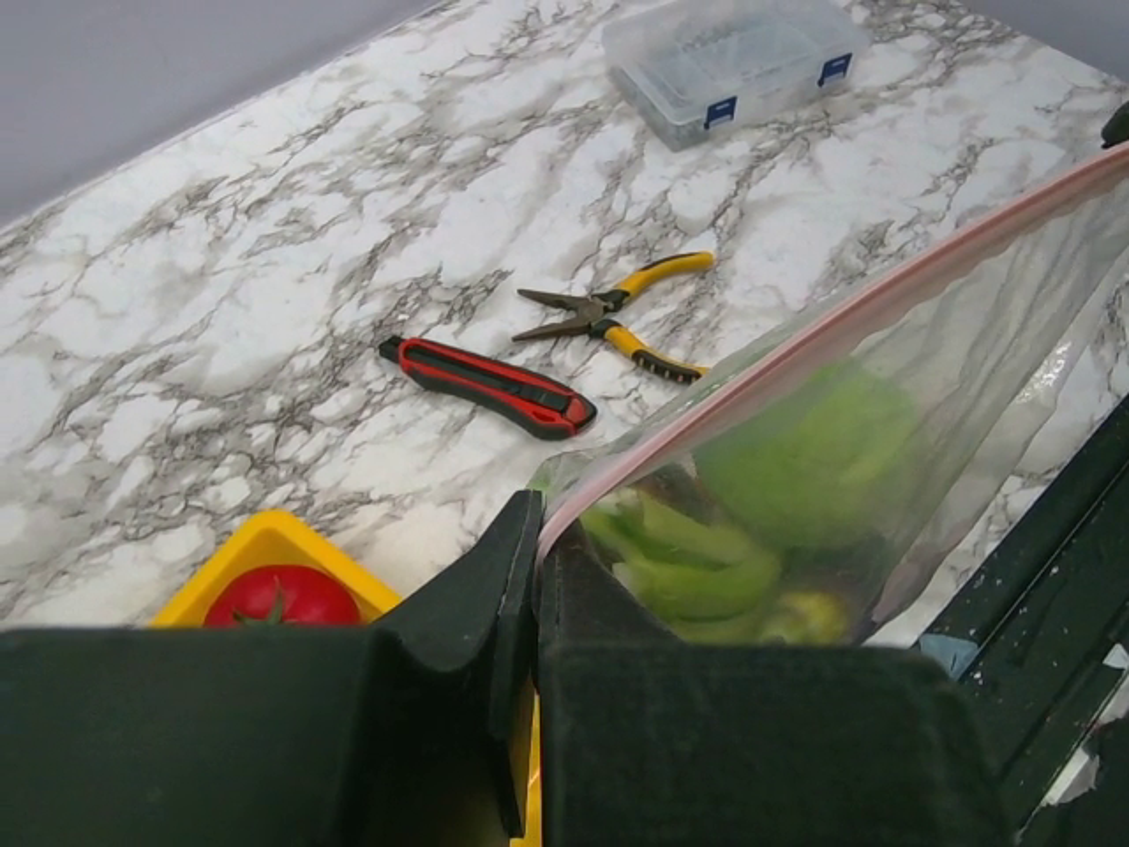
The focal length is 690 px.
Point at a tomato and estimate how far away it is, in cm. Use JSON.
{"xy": [276, 592], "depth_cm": 35.5}
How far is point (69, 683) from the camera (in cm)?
3.2
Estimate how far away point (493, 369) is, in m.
0.475
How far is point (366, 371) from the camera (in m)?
0.497
